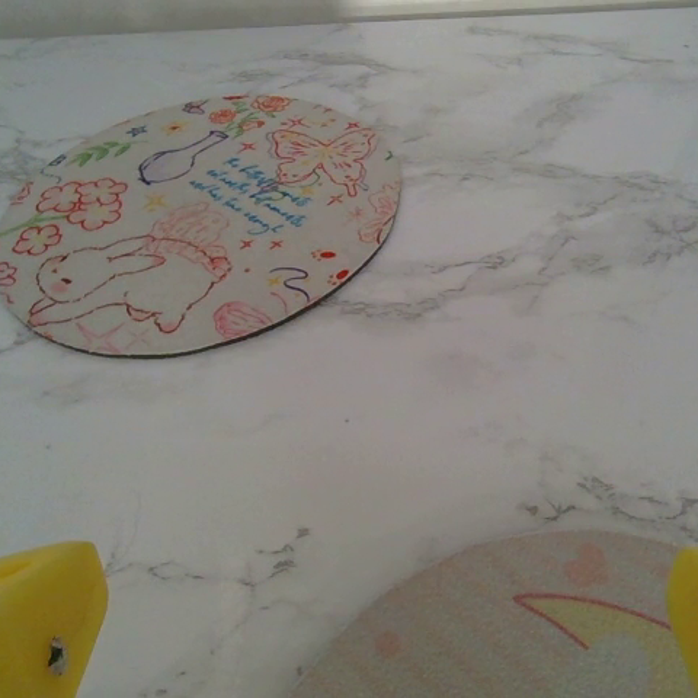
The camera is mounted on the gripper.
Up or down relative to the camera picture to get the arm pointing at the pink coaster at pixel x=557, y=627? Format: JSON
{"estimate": "down"}

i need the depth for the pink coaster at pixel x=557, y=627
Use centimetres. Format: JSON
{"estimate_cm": 14.6}

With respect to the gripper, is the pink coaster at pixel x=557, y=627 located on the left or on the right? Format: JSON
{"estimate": "right"}

